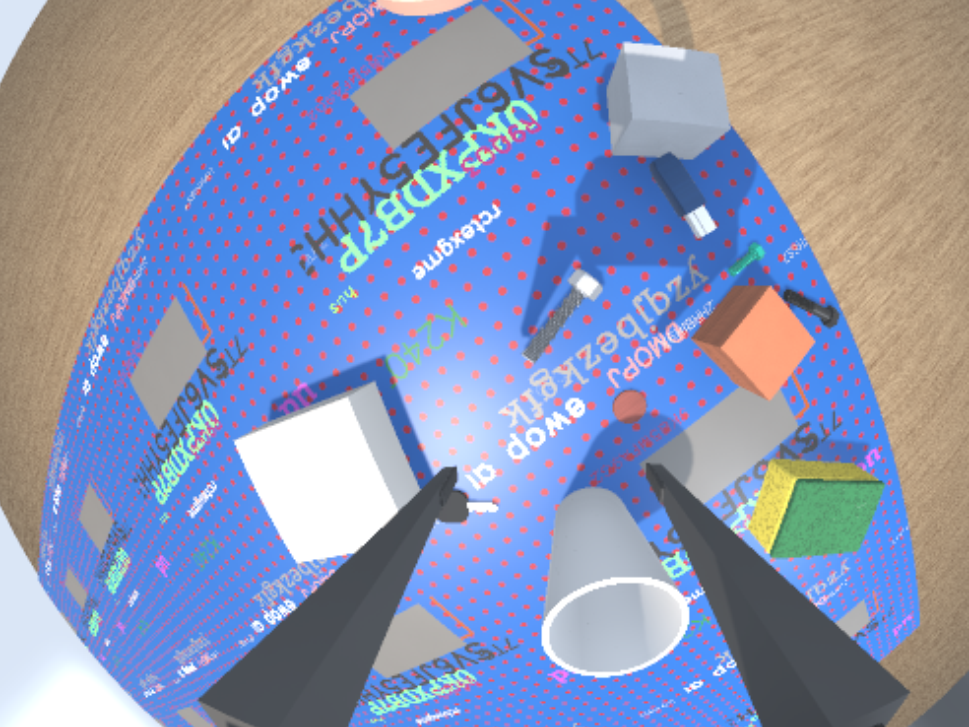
[request] How far off is the box @ (329, 473) from the fingertips in each gripper direction? Reply in plain English.
[reply] To land the fingertips on the box @ (329, 473), translate the gripper 12.1 centimetres left, 3.0 centimetres down and 5.6 centimetres forward.
[request] Move the jaws to point at the bolt @ (580, 290): how far each way? Reply in plain English.
[reply] To center the bolt @ (580, 290) on the tool axis, the gripper moves 1.5 centimetres right and 6.5 centimetres up.
[request] Is the cup left or right of the gripper, and by how much? Reply in plain English.
[reply] To be in line with the cup, the fingertips should slide 3.3 centimetres right.
[request] With respect to the TCP, which is closer, the plug or the key? Reply in plain English.
[reply] The fingertips lie closer to one of the plug and the key: the key.
